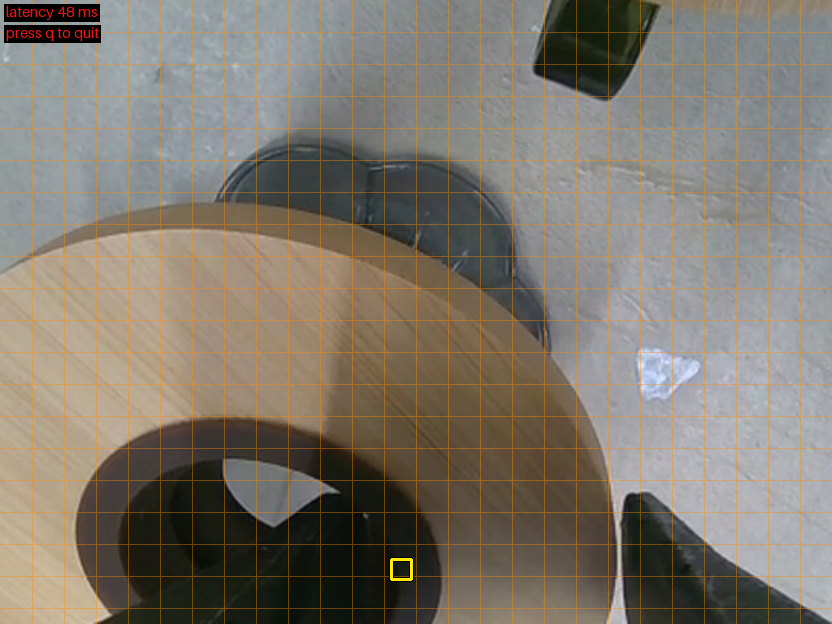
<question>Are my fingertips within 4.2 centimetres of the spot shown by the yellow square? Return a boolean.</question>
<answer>True</answer>
